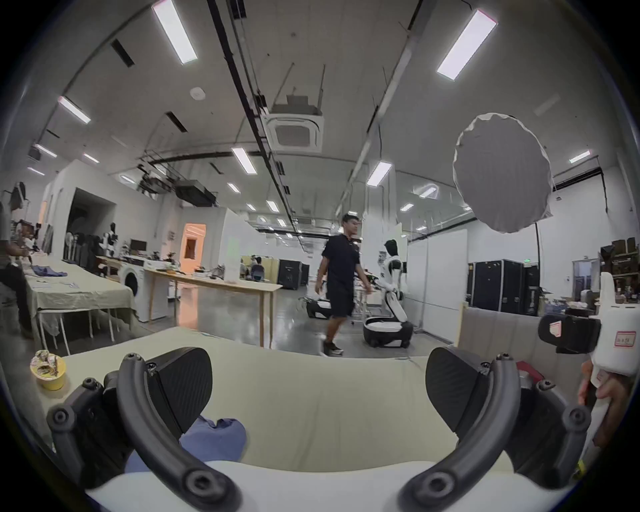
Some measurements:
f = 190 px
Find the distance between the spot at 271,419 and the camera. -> It's 45.4cm away.
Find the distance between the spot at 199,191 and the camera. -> It's 560.1cm away.
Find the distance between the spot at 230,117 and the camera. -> It's 421.7cm away.
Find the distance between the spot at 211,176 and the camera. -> It's 724.6cm away.
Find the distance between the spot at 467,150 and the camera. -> It's 99.9cm away.
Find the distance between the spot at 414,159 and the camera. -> It's 552.8cm away.
